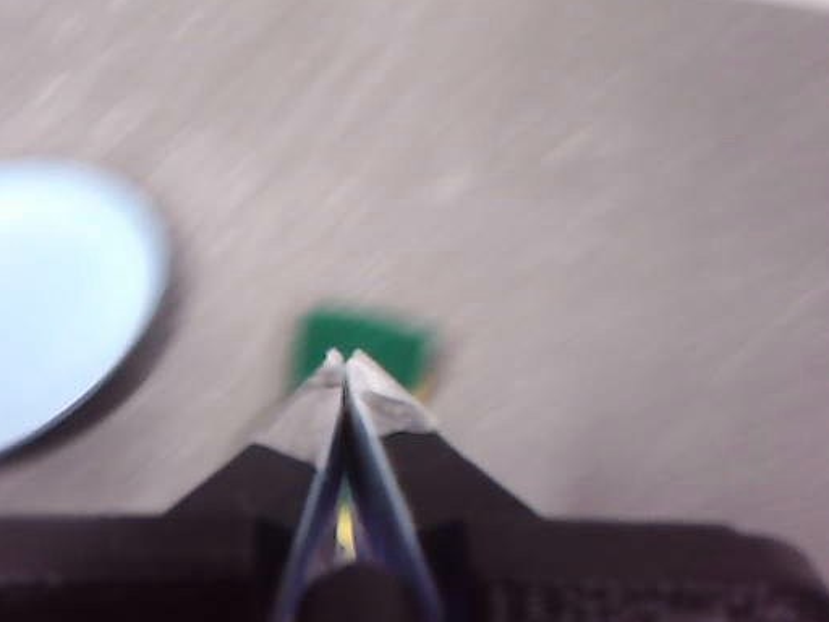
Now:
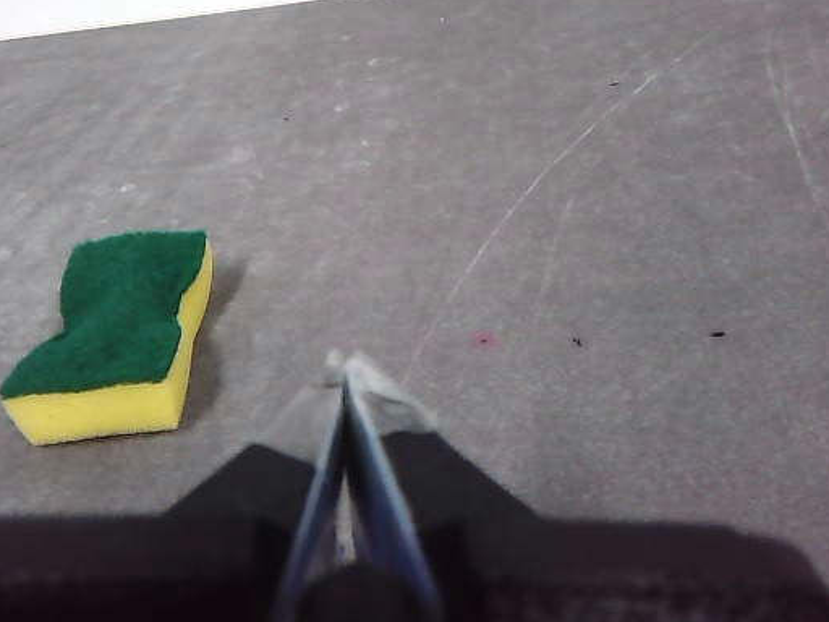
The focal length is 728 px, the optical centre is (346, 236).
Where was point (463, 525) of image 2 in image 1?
on the gripper
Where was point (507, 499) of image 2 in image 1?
on the gripper
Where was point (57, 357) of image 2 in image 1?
hidden
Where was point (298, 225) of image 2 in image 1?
[518, 299]
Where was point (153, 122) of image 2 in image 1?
[370, 96]
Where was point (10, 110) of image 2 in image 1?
[226, 30]
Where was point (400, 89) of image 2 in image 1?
[633, 135]
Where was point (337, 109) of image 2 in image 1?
[563, 142]
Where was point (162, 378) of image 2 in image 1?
hidden
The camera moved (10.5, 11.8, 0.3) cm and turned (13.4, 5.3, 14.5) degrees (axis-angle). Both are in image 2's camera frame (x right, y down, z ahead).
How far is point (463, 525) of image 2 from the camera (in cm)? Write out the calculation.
Match in image 1: it moves with the camera, so can't triangulate
Estimated depth ≈ 6.1 cm
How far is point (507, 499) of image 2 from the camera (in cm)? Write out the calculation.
Match in image 1: it moves with the camera, so can't triangulate
Estimated depth ≈ 8.3 cm
